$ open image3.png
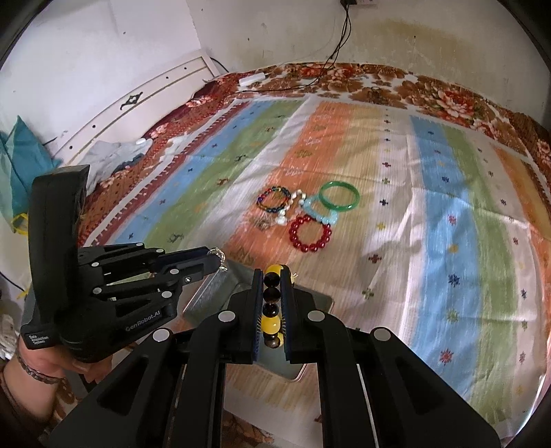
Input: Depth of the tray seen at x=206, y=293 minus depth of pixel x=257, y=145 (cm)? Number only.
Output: -29.8
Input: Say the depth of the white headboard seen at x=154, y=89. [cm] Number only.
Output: 81.7
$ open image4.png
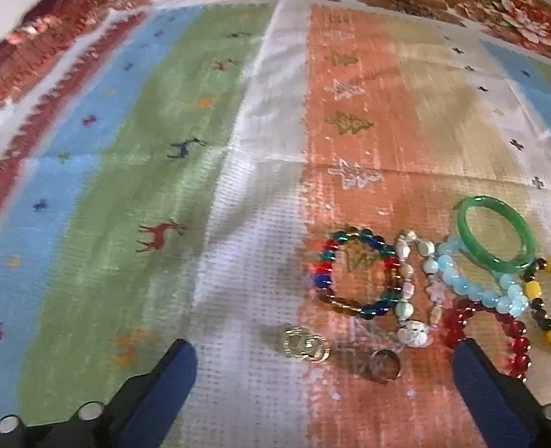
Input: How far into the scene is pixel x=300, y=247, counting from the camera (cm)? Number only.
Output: 22.3
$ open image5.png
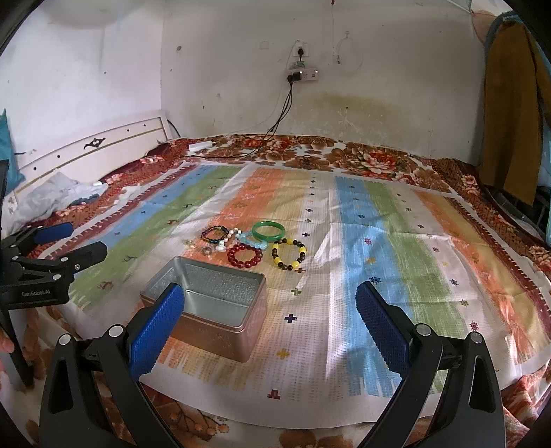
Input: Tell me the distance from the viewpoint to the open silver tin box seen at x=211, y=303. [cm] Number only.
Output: 29.4
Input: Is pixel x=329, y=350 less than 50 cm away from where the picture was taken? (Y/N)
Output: Y.
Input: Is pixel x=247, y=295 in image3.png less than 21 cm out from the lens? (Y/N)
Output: Y.
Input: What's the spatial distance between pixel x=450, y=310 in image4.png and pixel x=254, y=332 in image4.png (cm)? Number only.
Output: 12.7
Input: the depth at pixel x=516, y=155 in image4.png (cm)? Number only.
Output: 28.5
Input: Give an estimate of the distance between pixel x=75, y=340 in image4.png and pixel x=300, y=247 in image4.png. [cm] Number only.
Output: 16.3
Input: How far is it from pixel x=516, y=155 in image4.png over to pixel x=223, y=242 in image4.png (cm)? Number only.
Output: 30.4
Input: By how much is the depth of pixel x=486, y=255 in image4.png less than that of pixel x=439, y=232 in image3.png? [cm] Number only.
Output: 7.0
